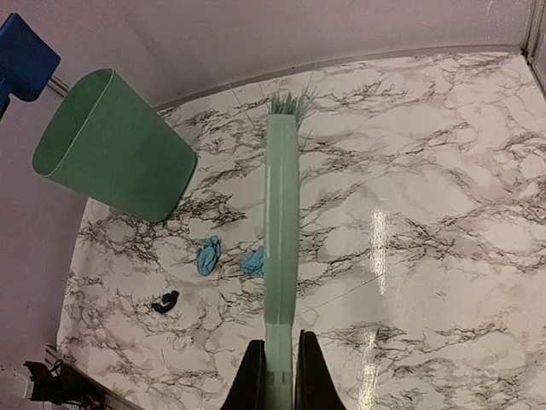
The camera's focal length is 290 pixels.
Input: Can you tell how far the spot at (277, 284) is from the camera?
Output: 7.9 centimetres
Input: Measure how far the spot at (510, 208) and the spot at (258, 84) are from each other.
Output: 54.2 centimetres
Input: How far is the spot at (60, 216) from where the picture was taken?
Output: 72.1 centimetres
Input: Depth check: is the spot at (178, 255) in front of the spot at (258, 84) from the camera's point of view? Write 1 for yes and 0 for no.
Output: 1
Input: Say the depth of the spot at (401, 318).
Output: 33.5 centimetres
